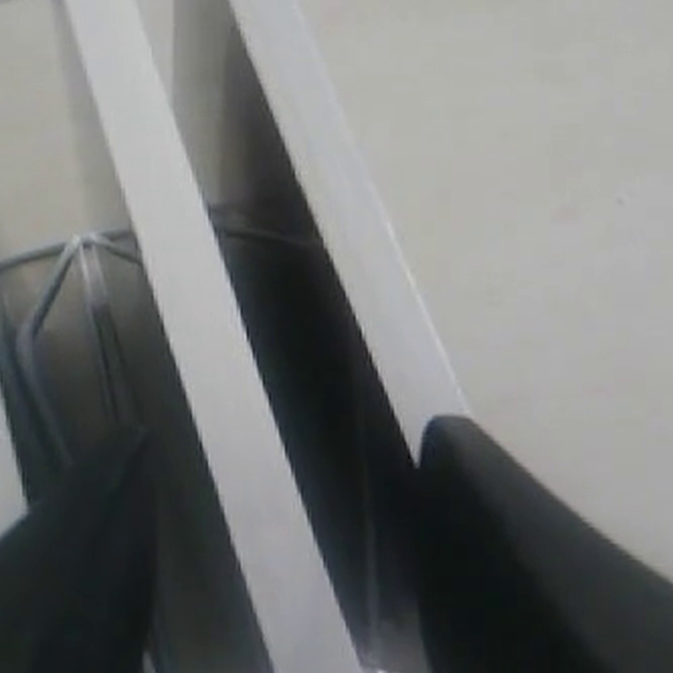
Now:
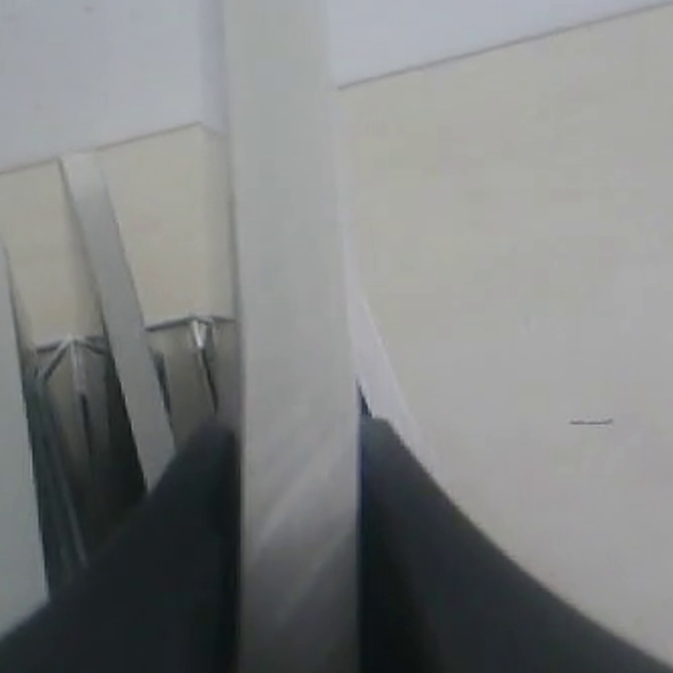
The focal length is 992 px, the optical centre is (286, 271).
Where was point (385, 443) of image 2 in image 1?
on the gripper
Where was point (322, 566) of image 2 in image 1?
moved
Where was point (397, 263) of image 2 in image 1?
[435, 123]
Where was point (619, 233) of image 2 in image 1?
out of view
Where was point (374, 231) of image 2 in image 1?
[403, 79]
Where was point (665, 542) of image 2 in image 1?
out of view
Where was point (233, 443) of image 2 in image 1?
on the gripper
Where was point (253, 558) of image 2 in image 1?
moved
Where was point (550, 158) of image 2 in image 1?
out of view
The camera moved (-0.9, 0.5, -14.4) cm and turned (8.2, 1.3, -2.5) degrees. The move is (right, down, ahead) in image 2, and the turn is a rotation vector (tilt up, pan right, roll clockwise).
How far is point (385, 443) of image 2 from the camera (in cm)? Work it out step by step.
In image 1: it moves with the camera, so can't triangulate
Depth ≈ 10.9 cm
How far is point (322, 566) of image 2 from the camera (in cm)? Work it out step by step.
In image 1: it moved, so can't triangulate
Depth ≈ 9.4 cm
